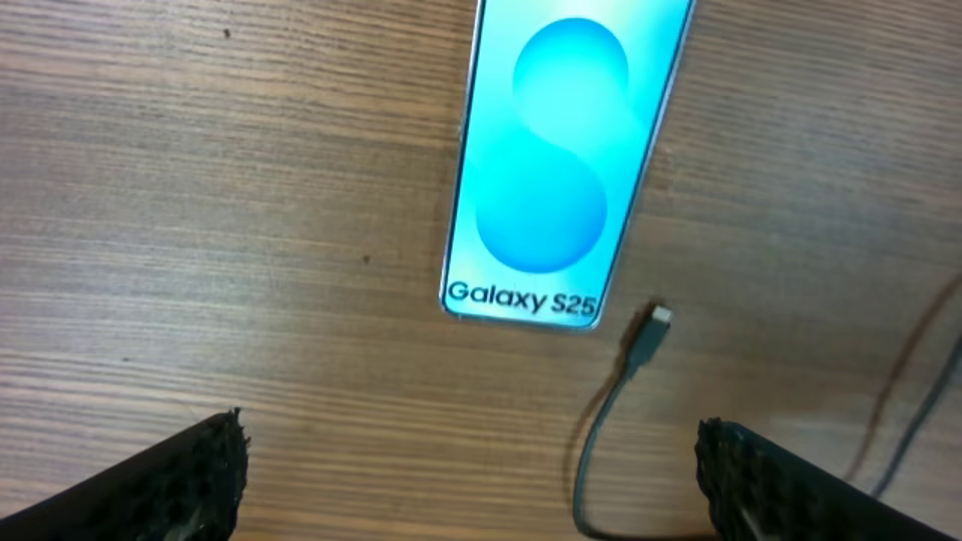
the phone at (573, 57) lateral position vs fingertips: Right: 32 mm.
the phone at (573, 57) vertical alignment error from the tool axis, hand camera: Up: 65 mm.
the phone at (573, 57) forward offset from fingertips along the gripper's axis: 111 mm.
